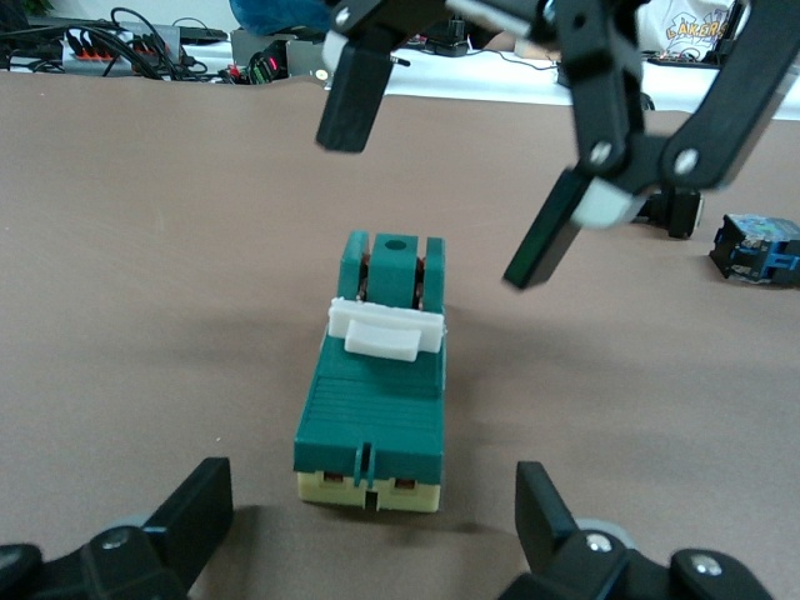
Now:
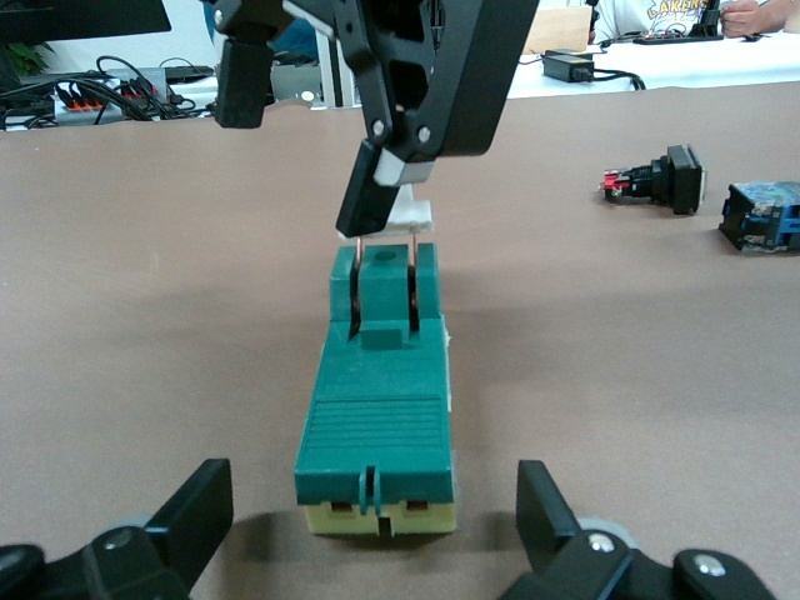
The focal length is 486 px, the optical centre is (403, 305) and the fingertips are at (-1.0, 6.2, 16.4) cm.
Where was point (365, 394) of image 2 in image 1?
[366, 375]
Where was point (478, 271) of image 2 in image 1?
[477, 270]
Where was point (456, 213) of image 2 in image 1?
[462, 210]
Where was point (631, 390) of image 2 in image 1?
[612, 398]
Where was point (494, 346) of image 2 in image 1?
[487, 344]
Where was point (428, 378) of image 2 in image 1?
[426, 366]
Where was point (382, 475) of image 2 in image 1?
[378, 452]
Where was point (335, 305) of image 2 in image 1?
[343, 288]
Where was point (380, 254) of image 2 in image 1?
[391, 243]
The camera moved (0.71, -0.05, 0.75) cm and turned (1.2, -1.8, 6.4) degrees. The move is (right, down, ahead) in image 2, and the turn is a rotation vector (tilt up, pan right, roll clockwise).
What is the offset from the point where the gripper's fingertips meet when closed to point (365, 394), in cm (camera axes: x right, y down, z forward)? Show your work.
In image 1: (366, 375)
Lens distortion: small
With the camera's turn undone = (366, 375) rotated by (-1.2, 1.8, -6.4) degrees = (390, 388)
Shift in x = 390 - 365 = 25 px
Pixels from centre = 390 - 403 = -13 px
Depth = (focal length × move right - pixels from centre × move ahead) / shift = (486 × 0.71 - (-13) × 0.75) / 25 = (345.06 - (-9.75)) / 25 = 354.81 / 25 = 14.2 cm
Right of the camera = (x - centre x) × depth / focal length = (365 - 403) × 14.2 / 486 = -1.1 cm
Down from the camera = (y - centre y) × depth / focal length = (394 - 305) × 14.2 / 486 = 2.6 cm
From the fingertips = (right, down, depth) - fingertips = (-1.1, 2.6, 14.2) - (-1.0, 6.2, 16.4) = (-0.1, -3.6, -2.2) cm
Between the fingers? no
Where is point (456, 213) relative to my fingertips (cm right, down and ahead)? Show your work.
In image 1: (462, 210)
Lens distortion: small, but the point shifts too little to triangulate reliably
Depth ≈ 34.6 cm
Right of the camera = (x - centre x) × depth / focal length = (456 - 403) × 34.6 / 486 = 3.8 cm
Down from the camera = (y - centre y) × depth / focal length = (213 - 305) × 34.6 / 486 = -6.5 cm
From the fingertips = (right, down, depth) - fingertips = (3.8, -6.5, 34.6) - (-1.0, 6.2, 16.4) = (4.8, -12.7, 18.2) cm
Between the fingers? no
